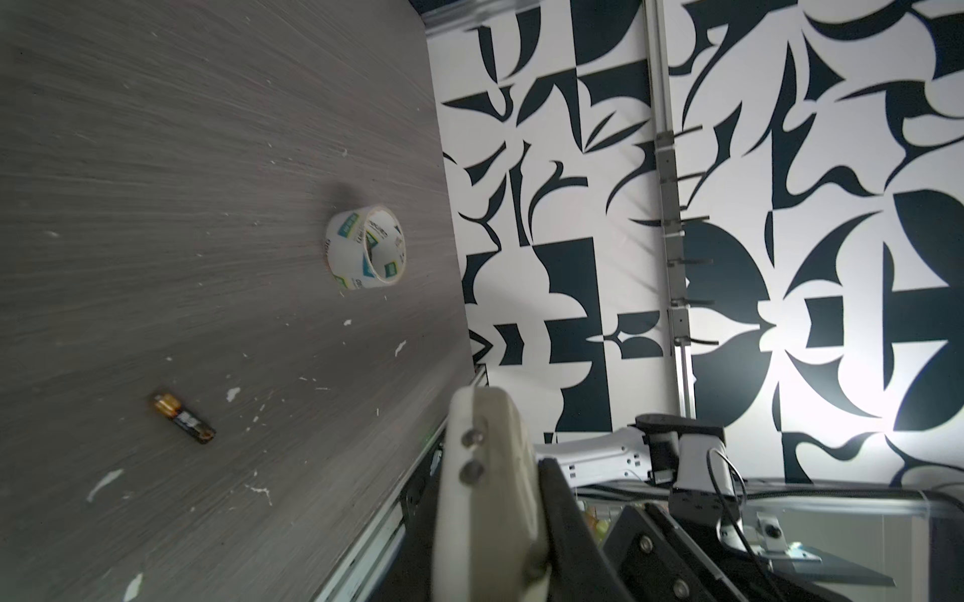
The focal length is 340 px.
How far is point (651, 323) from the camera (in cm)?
72.8
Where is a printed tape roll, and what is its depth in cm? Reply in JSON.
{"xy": [363, 237], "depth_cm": 34.7}
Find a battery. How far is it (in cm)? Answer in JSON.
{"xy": [165, 402], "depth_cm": 20.7}
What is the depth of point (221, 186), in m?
0.26
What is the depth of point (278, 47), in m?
0.33
